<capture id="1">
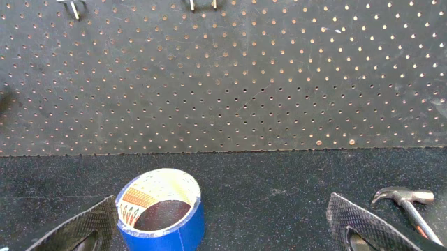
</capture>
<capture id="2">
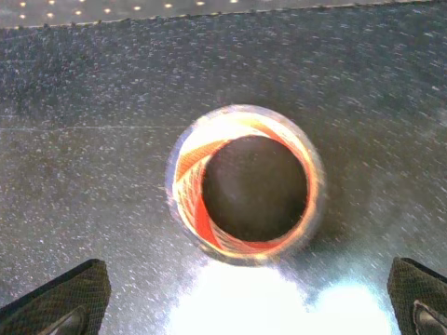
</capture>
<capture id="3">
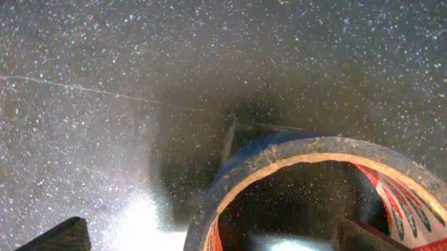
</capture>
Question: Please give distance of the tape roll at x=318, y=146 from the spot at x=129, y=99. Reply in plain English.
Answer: The distance of the tape roll at x=318, y=146 from the spot at x=129, y=99 is about 9.7 cm.

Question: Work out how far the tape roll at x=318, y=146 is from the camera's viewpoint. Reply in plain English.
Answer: From the look of it, the tape roll at x=318, y=146 is 8.1 cm from the camera.

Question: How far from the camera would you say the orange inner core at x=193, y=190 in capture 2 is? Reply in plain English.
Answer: The photo places the orange inner core at x=193, y=190 in capture 2 at a depth of 20.3 cm.

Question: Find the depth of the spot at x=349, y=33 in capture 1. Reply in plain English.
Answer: The photo places the spot at x=349, y=33 in capture 1 at a depth of 28.5 cm.

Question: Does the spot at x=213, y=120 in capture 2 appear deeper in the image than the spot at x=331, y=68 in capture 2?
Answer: no

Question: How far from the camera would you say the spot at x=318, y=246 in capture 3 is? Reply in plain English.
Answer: Measured from the camera, the spot at x=318, y=246 in capture 3 is 13.0 cm away.

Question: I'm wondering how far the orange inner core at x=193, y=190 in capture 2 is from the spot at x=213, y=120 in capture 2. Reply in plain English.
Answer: The segment joining the spot at x=213, y=120 in capture 2 and the orange inner core at x=193, y=190 in capture 2 has a length of 5.1 cm.

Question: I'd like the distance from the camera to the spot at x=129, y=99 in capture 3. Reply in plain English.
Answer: The camera sees the spot at x=129, y=99 in capture 3 at a depth of 14.2 cm.

